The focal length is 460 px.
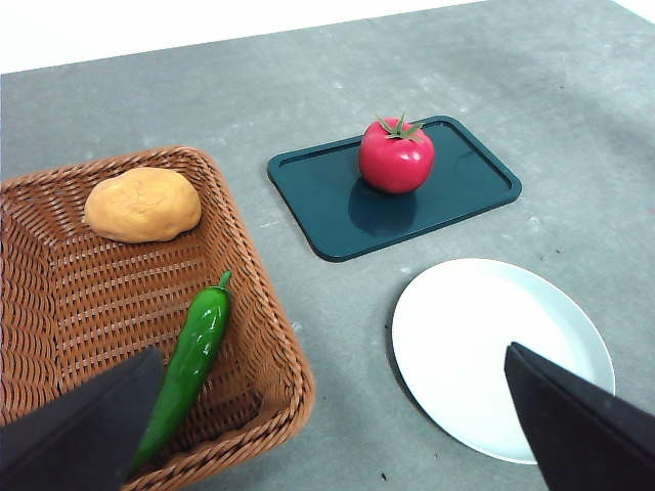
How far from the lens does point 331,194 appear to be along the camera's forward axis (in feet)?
1.70

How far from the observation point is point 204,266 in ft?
1.40

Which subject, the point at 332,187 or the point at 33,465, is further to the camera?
the point at 332,187

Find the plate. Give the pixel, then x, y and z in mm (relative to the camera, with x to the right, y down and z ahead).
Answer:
(491, 347), at (137, 89, 410)

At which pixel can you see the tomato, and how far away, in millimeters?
(396,158), 479 millimeters

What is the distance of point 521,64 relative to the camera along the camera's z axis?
765mm

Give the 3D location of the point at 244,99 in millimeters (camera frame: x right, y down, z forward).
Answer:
(-122, -196, 624)

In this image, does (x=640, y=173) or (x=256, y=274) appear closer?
(x=256, y=274)

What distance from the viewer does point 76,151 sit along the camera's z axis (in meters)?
0.53

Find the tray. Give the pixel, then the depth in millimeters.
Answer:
(449, 194), 536 millimeters

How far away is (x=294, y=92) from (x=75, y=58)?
302mm

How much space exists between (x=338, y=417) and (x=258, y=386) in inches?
2.63

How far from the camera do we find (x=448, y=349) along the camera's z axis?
0.40 metres

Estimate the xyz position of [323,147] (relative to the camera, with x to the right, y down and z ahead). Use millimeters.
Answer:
(-14, -120, 564)

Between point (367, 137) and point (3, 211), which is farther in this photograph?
point (367, 137)

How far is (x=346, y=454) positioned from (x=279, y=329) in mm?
106

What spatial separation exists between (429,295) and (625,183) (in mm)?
341

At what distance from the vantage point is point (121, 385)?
0.10 metres

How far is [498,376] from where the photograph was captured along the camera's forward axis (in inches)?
15.40

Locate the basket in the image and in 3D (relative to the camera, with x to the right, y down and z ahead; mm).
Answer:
(256, 306), at (-60, 46, 355)

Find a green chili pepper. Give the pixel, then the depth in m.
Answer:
(190, 357), 0.338 m

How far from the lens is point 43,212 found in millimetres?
419
